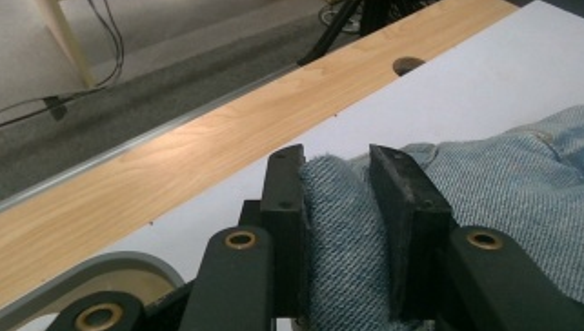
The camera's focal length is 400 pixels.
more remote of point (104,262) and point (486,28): Point (486,28)
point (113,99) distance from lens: 1.46 m
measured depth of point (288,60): 1.61 m
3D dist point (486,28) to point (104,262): 0.56 m
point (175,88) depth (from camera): 1.50 m
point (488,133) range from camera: 0.38 m
